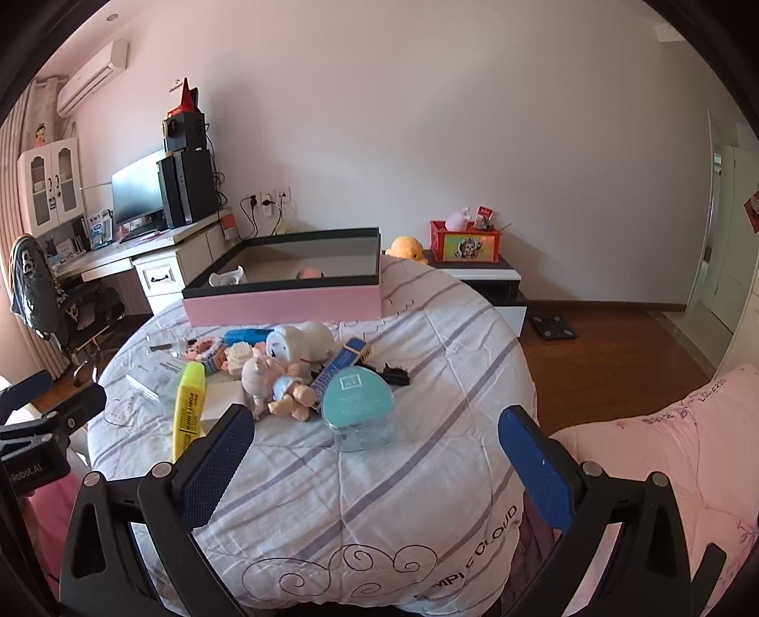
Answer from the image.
Query: Quick check: how far is the teal-lidded container at (356, 403) from the yellow highlighter at (190, 393), in cm?
Result: 14.7
Query: When you look at this picture and think about how far things are from the camera, which would you say is nearer, the teal-lidded container at (356, 403) or the red box at (473, 245)?
Result: teal-lidded container
Query: teleop here, will the teal-lidded container at (356, 403) fit between the pads at 3 centimeters open?
Result: Nope.
Query: What's the depth to the yellow highlighter at (190, 393), in cm?
Result: 21.3
